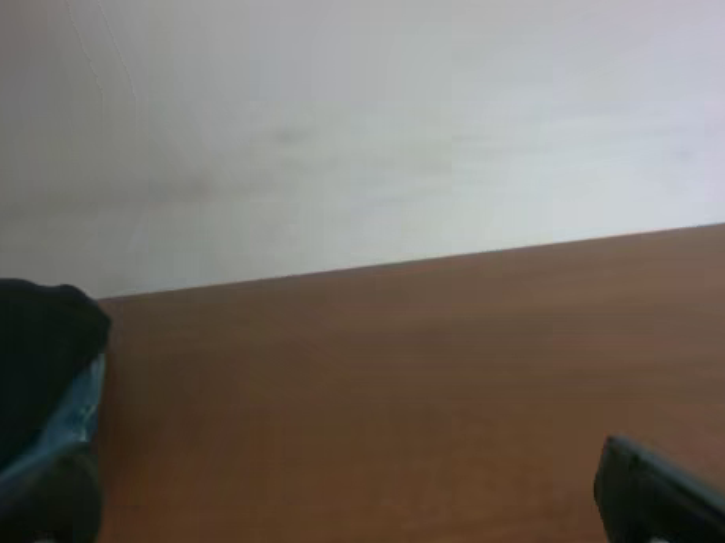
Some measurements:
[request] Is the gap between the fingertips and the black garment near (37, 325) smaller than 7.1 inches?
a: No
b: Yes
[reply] a
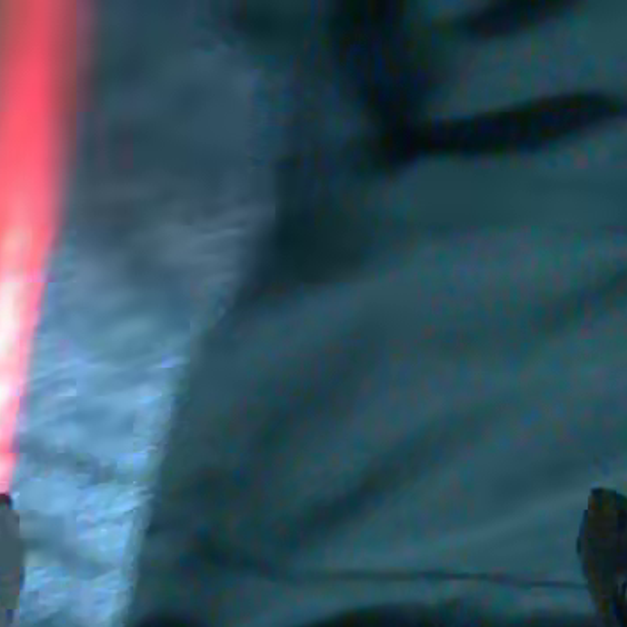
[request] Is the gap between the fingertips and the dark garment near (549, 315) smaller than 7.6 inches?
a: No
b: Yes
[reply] b
